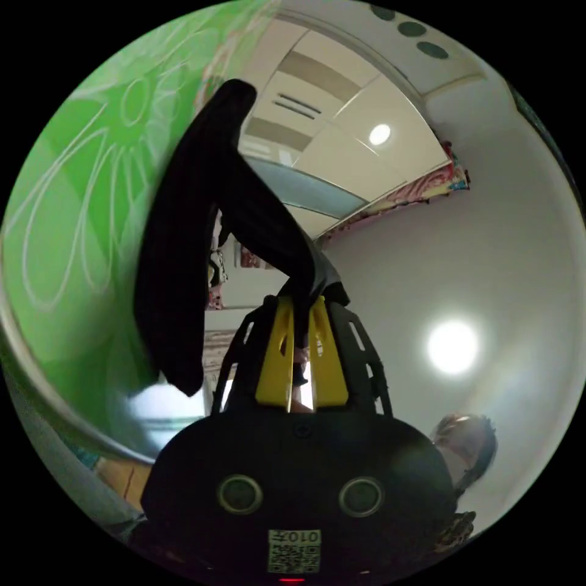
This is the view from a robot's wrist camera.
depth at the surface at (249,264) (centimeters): 308
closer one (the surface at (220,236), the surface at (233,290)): surface at (220,236)
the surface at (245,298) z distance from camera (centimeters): 295
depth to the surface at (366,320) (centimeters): 297
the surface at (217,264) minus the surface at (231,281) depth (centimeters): -66
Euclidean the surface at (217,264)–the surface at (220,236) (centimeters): 66
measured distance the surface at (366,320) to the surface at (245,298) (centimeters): 221
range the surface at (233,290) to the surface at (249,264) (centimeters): 58
